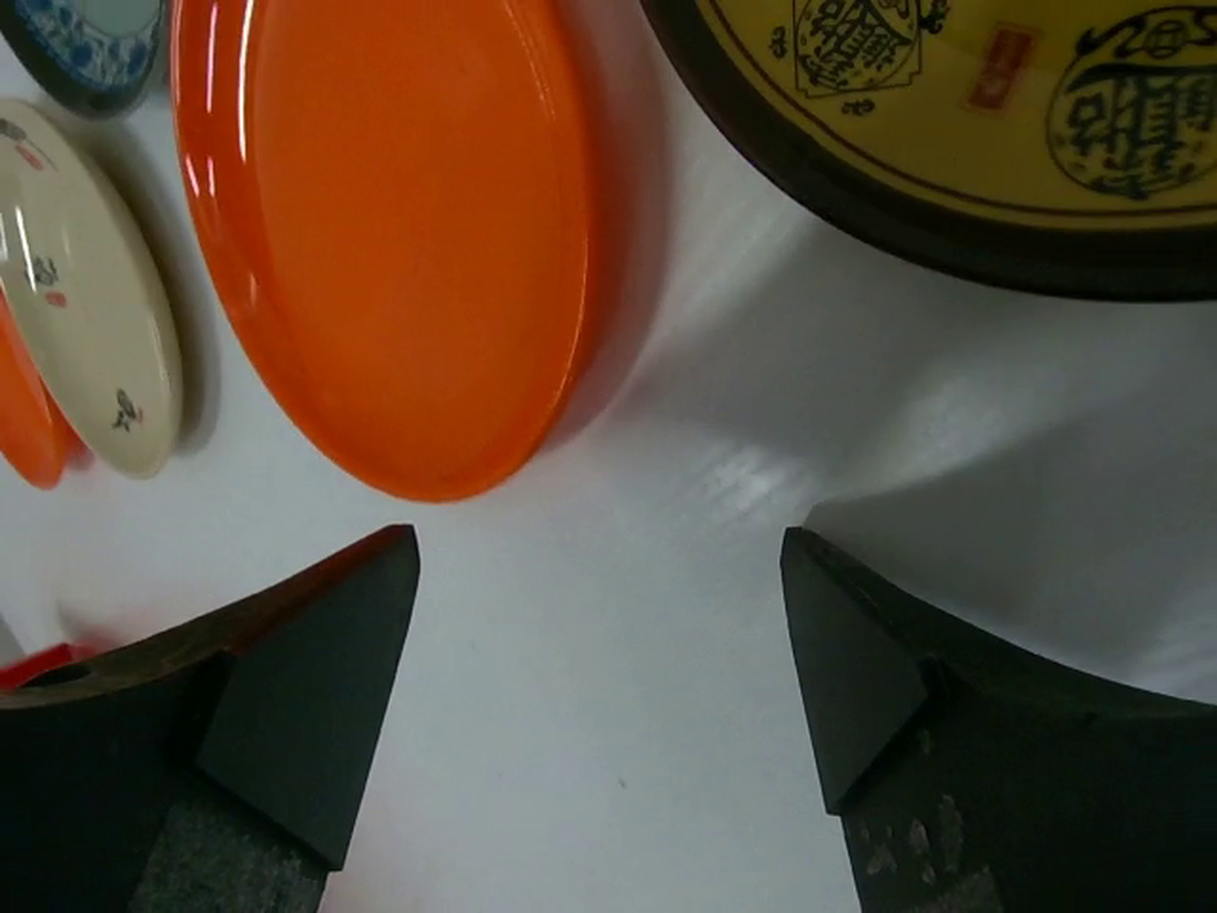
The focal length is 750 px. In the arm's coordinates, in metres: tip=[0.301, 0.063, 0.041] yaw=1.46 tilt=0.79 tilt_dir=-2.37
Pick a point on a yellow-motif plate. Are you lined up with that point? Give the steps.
Yellow-motif plate: at (1023, 143)
Going straight down, the gripper lands at: (671, 500)
Gap right in the picture ≈ 0.060 m
Gap up in the picture ≈ 0.075 m
Picture right, in the arm's axes = (cos(yaw), sin(yaw)) = (cos(1.46), sin(1.46)) = (0.111, 0.994)
Picture up, in the arm's axes = (-sin(yaw), cos(yaw)) = (-0.994, 0.111)
Move = gap right · picture right + gap up · picture up = 0.060 · (0.111, 0.994) + 0.075 · (-0.994, 0.111) = (-0.068, 0.068) m
New position = tip + move = (0.301, 0.063) + (-0.068, 0.068) = (0.233, 0.131) m
Length of the move = √((-0.068)² + 0.068²) = 0.096 m
Lined up (within 0.02 m)? 0.096 ≥ 0.02, so no
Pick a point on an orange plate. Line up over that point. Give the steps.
Orange plate: at (390, 162)
Going straight down, the gripper lands at: (671, 500)
Gap right in the picture ≈ -0.082 m
Gap up in the picture ≈ 0.069 m
Picture right, in the arm's axes = (cos(yaw), sin(yaw)) = (cos(1.46), sin(1.46)) = (0.111, 0.994)
Picture up, in the arm's axes = (-sin(yaw), cos(yaw)) = (-0.994, 0.111)
Move = gap right · picture right + gap up · picture up = -0.082 · (0.111, 0.994) + 0.069 · (-0.994, 0.111) = (-0.078, -0.074) m
New position = tip + move = (0.301, 0.063) + (-0.078, -0.074) = (0.223, -0.011) m
Length of the move = √((-0.078)² + (-0.074)²) = 0.108 m
Lined up already (within 0.02 m)? 0.108 ≥ 0.02, so no
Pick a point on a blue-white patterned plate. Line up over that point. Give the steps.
Blue-white patterned plate: at (96, 52)
Going straight down, the gripper lands at: (671, 500)
Gap right in the picture ≈ -0.222 m
Gap up in the picture ≈ 0.101 m
Picture right, in the arm's axes = (cos(yaw), sin(yaw)) = (cos(1.46), sin(1.46)) = (0.111, 0.994)
Picture up, in the arm's axes = (-sin(yaw), cos(yaw)) = (-0.994, 0.111)
Move = gap right · picture right + gap up · picture up = -0.222 · (0.111, 0.994) + 0.101 · (-0.994, 0.111) = (-0.125, -0.209) m
New position = tip + move = (0.301, 0.063) + (-0.125, -0.209) = (0.176, -0.146) m
Length of the move = √((-0.125)² + (-0.209)²) = 0.244 m
Lined up already (within 0.02 m)? 0.244 ≥ 0.02, so no
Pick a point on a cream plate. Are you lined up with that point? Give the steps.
Cream plate: at (78, 271)
Going straight down, the gripper lands at: (671, 500)
Gap right in the picture ≈ -0.309 m
Gap up in the picture ≈ 0.022 m
Picture right, in the arm's axes = (cos(yaw), sin(yaw)) = (cos(1.46), sin(1.46)) = (0.111, 0.994)
Picture up, in the arm's axes = (-sin(yaw), cos(yaw)) = (-0.994, 0.111)
Move = gap right · picture right + gap up · picture up = -0.309 · (0.111, 0.994) + 0.022 · (-0.994, 0.111) = (-0.056, -0.305) m
New position = tip + move = (0.301, 0.063) + (-0.056, -0.305) = (0.245, -0.242) m
Length of the move = √((-0.056)² + (-0.305)²) = 0.310 m
Lined up (within 0.02 m)? 0.310 ≥ 0.02, so no
